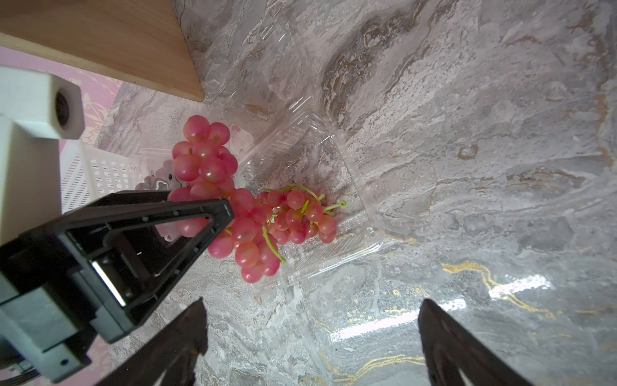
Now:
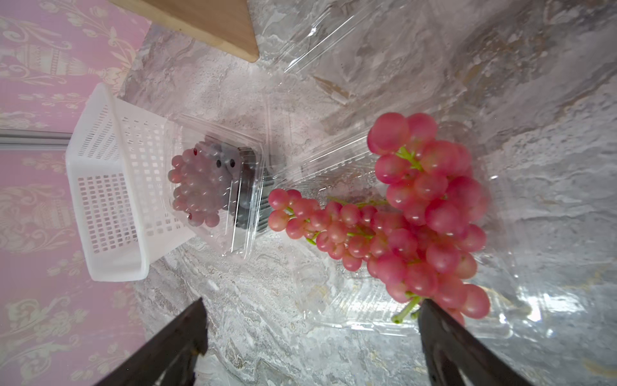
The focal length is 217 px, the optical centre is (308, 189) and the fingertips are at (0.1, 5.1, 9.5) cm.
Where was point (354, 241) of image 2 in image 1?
[277, 215]
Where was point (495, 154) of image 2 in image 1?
[360, 132]
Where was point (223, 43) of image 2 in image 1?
[171, 89]
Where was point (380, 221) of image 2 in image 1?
[293, 197]
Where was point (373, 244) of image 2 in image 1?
[287, 216]
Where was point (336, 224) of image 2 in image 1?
[267, 209]
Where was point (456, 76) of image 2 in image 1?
[328, 86]
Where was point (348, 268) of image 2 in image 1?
[280, 242]
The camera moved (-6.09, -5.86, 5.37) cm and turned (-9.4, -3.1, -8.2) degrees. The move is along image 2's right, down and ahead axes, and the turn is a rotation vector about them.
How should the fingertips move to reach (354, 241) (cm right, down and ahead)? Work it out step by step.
In image 1: (277, 215)
Lens distortion: small
With the camera's turn undone = (277, 215) rotated by (9.4, 3.1, 8.2) degrees = (288, 176)
Disparity in x = 288 - 354 = -66 px
Pixels from centre = 288 - 308 = -20 px
Depth = (focal length · move right - pixels from centre · move ahead) / disparity = (217 · (-6.09) - (-20) · 5.37) / (-66) = (-1321.53 - (-107.4)) / (-66) = -1214.13 / (-66) = 18.4 cm
Right of the camera ≈ 3.9 cm
Down from the camera ≈ 4.1 cm
Offset = (right, down, depth) - fingertips = (3.9, 4.1, 18.4) - (0.1, 5.1, 9.5) = (3.8, -1.0, 8.9) cm
Between the fingers? no
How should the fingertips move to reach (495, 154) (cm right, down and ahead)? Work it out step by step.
In image 1: (360, 132)
Lens distortion: small
With the camera's turn undone = (360, 132) rotated by (9.4, 3.1, 8.2) degrees = (387, 100)
Disparity in x = 387 - 495 = -108 px
Pixels from centre = 387 - 308 = 79 px
Depth = (focal length · move right - pixels from centre · move ahead) / disparity = (217 · (-6.09) - 79 · 5.37) / (-108) = (-1321.53 - 424.23) / (-108) = -1745.76 / (-108) = 16.2 cm
Right of the camera ≈ 14.0 cm
Down from the camera ≈ -2.4 cm
Offset = (right, down, depth) - fingertips = (14.0, -2.4, 16.2) - (0.1, 5.1, 9.5) = (13.9, -7.5, 6.7) cm
Between the fingers? no
